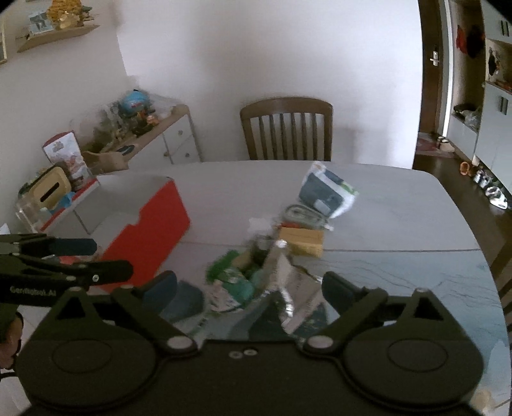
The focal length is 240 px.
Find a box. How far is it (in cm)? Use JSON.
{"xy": [304, 242], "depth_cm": 34.3}
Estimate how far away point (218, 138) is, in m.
1.289
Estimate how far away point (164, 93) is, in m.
1.148
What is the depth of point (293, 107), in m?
1.023
